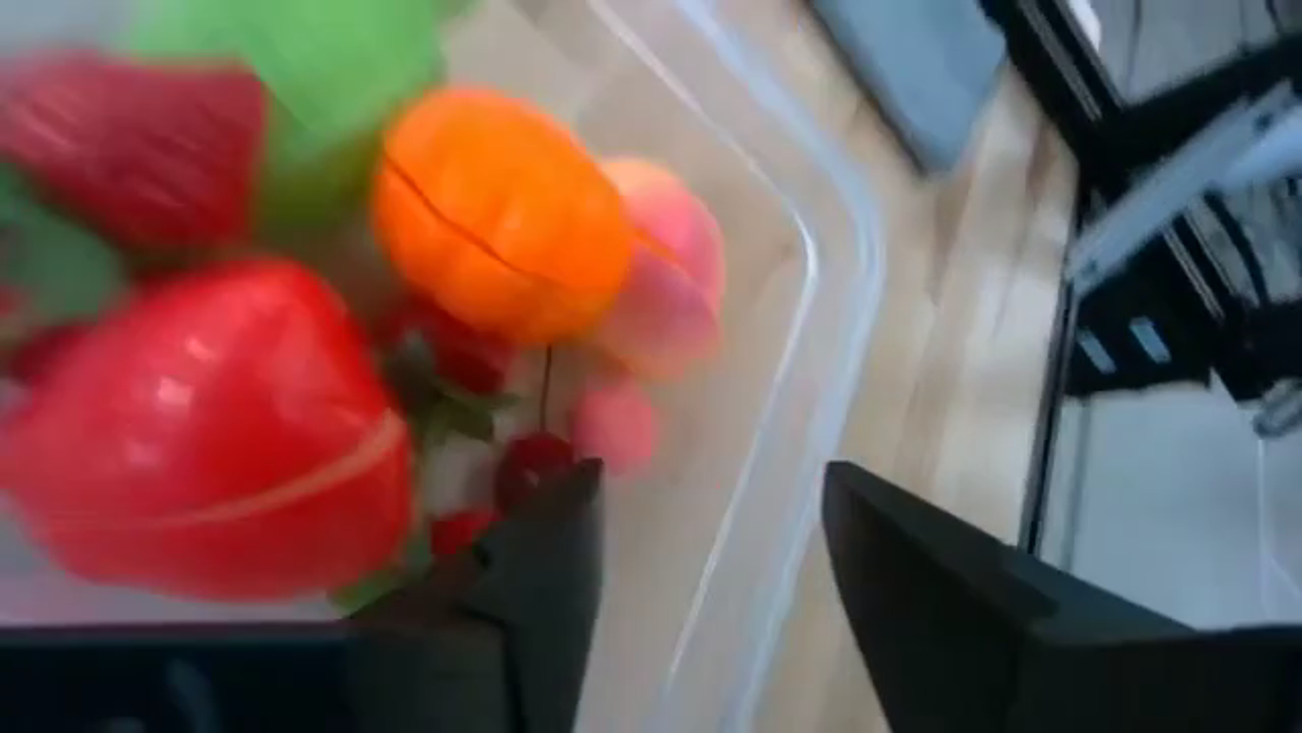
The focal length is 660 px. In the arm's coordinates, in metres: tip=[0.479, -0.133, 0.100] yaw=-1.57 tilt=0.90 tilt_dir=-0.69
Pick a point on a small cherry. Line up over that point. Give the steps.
Small cherry: at (534, 467)
Going straight down, the gripper lands at: (501, 521)
Offset right in the image ≈ 0.003 m
Offset up in the image ≈ 0.013 m
Image right, in the arm's axes = (cos(yaw), sin(yaw)) = (cos(-1.57), sin(-1.57)) = (0.001, -1.000)
Image up, in the arm's axes = (-sin(yaw), cos(yaw)) = (1.000, 0.001)
Move = offset right × image right + offset up × image up = 0.003 × (0.001, -1.000) + 0.013 × (1.000, 0.001) = (0.013, -0.003) m
New position = tip + move = (0.479, -0.133) + (0.013, -0.003) = (0.492, -0.136) m
Length of the move = √(0.013² + (-0.003)²) = 0.013 m
Already lined up (within 0.02 m)? 0.013 < 0.02, so yes
